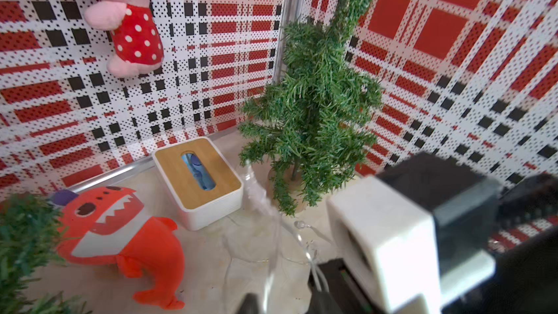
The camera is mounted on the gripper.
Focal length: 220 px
In the photo, is the box at [204, 184] right or left of the tan pot at [293, 184]?
Answer: left
Is the box at [204, 184] found to the left or right of the orange plush toy in this wrist-cam image?
Answer: right
